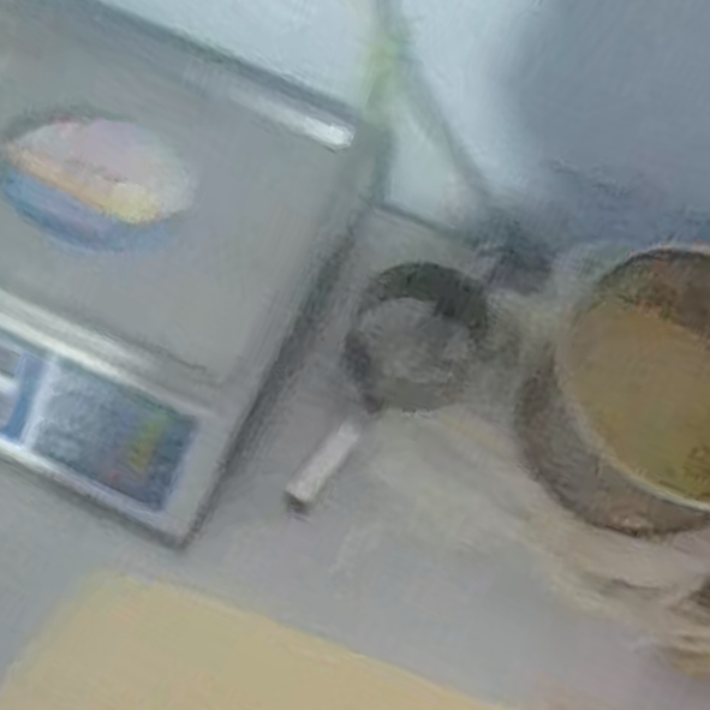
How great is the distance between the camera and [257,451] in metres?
0.739

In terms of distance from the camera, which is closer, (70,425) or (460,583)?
(70,425)

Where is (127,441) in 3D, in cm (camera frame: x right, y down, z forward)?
(-16.0, 6.1, 66.4)

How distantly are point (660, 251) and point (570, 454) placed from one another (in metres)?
0.157

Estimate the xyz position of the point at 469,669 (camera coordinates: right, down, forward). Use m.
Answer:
(0.089, 0.244, 0.731)

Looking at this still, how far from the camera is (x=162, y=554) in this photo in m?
0.690

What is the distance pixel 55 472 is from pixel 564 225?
420 millimetres

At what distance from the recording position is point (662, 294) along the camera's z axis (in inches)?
29.27

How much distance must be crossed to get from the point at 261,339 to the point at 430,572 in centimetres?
22.3

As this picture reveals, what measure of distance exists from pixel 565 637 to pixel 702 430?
0.183m

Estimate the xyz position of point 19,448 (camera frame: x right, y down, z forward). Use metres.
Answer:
(-0.246, 0.068, 0.680)

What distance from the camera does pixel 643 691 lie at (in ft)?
2.308

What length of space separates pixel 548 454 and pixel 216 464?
251mm

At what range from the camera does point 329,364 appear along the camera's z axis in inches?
30.45

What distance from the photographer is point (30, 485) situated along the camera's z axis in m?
0.685

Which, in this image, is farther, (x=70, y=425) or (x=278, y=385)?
(x=278, y=385)

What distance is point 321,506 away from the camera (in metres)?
0.729

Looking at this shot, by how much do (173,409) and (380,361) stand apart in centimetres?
18.7

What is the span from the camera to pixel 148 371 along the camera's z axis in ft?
2.208

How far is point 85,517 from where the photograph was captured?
68.6 cm
